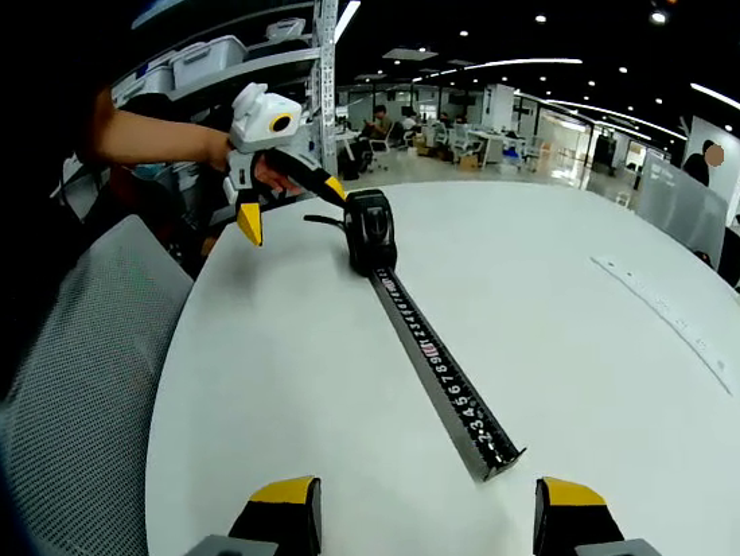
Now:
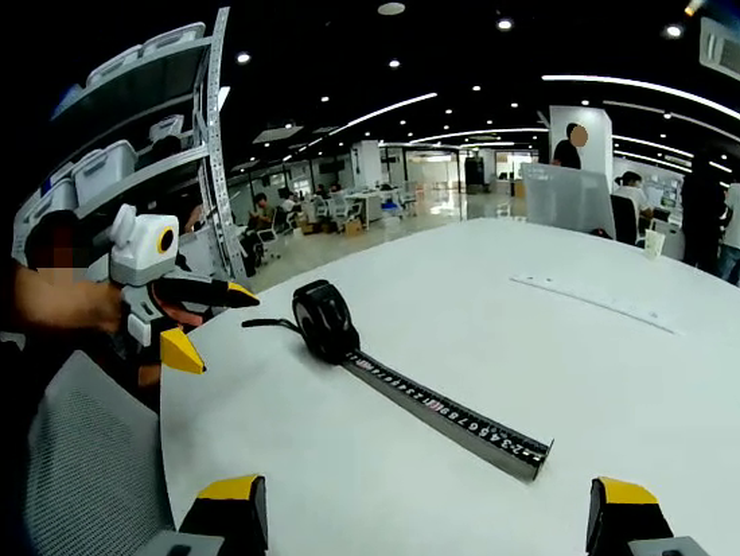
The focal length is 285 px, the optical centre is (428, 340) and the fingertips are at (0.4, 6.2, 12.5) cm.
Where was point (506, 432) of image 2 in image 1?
[484, 413]
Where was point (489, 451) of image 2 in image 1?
[454, 423]
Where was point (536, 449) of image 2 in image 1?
[504, 448]
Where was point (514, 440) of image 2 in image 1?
[487, 426]
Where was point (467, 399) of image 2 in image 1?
[469, 358]
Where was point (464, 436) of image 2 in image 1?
[439, 396]
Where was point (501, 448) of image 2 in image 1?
[466, 427]
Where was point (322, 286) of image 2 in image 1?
[374, 195]
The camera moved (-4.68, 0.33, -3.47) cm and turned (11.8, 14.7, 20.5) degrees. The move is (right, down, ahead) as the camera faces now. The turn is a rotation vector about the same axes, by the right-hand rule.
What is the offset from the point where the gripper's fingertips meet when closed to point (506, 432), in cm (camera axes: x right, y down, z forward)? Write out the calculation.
Same point in image 1: (484, 413)
Lens distortion: small
Without the rotation = (484, 413) rotated by (-11.8, -14.7, -20.5) degrees = (446, 463)
Parallax in x = 446 - 506 = -60 px
Pixels from centre = 446 - 428 = 18 px
Depth = (focal length × move right - pixels from centre × move ahead) / parallax = (285 × (-4.68) - 18 × (-3.47)) / (-60) = (-1333.8 - (-62.46)) / (-60) = -1271.34 / (-60) = 21.2 cm
Right of the camera ≈ 6.2 cm
Down from the camera ≈ 7.3 cm
From the fingertips = (right, down, depth) - fingertips = (6.2, 7.3, 21.2) - (0.4, 6.2, 12.5) = (5.8, 1.1, 8.7) cm
Between the fingers? no
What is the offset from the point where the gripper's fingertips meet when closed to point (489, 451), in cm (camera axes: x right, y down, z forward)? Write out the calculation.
Same point in image 1: (454, 423)
Lens distortion: small
Without the rotation = (454, 423) rotated by (-11.8, -14.7, -20.5) degrees = (422, 488)
Parallax in x = 422 - 489 = -67 px
Pixels from centre = 422 - 428 = -6 px
Depth = (focal length × move right - pixels from centre × move ahead) / parallax = (285 × (-4.68) - (-6) × (-3.47)) / (-67) = (-1333.8 - 20.82) / (-67) = -1354.62 / (-67) = 20.2 cm
Right of the camera ≈ 4.6 cm
Down from the camera ≈ 8.4 cm
From the fingertips = (right, down, depth) - fingertips = (4.6, 8.4, 20.2) - (0.4, 6.2, 12.5) = (4.2, 2.2, 7.7) cm
Between the fingers? no
